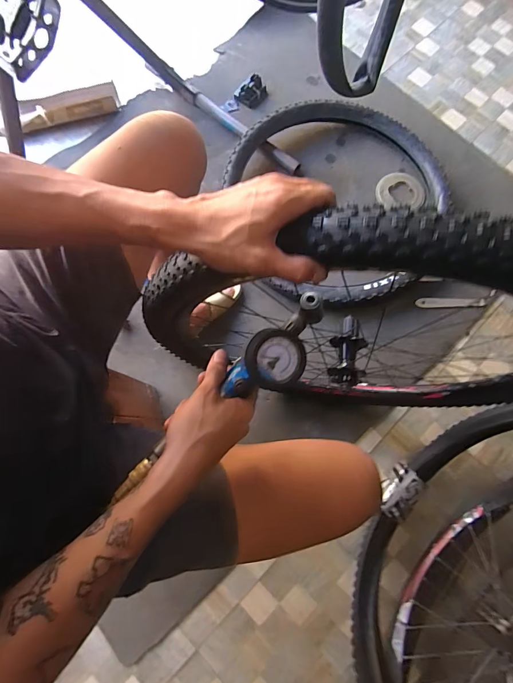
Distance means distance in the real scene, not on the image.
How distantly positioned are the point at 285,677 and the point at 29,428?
0.864 meters

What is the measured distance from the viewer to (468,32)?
4.133ft

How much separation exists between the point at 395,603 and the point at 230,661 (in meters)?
0.407

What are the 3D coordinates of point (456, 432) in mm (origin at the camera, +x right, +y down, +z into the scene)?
(468, 214, 798)

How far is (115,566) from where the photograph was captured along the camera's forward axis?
0.908ft

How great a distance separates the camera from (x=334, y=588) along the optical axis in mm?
817

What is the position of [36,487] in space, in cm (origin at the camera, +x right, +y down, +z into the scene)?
(-21.4, 14.2, 33.2)

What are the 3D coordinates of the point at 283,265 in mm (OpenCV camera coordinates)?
(22, -64, 286)

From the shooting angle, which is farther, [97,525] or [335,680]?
[335,680]

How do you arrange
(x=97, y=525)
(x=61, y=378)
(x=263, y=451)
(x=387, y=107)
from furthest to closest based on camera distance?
(x=387, y=107)
(x=263, y=451)
(x=61, y=378)
(x=97, y=525)

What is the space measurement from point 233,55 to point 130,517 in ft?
5.028

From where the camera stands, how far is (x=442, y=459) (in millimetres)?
792

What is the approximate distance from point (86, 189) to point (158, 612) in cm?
94.1

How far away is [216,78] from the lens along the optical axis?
1.254 metres

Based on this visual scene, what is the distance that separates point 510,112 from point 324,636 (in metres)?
1.677

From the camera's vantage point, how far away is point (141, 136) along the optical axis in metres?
0.470

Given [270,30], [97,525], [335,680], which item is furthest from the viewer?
[270,30]

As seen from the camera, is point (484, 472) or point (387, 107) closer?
point (484, 472)

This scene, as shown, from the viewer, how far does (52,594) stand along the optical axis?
26.3cm

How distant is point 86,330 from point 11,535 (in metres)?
0.307

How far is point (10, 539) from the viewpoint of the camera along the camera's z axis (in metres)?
0.306

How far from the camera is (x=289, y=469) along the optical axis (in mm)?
438

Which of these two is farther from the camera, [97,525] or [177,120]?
[177,120]
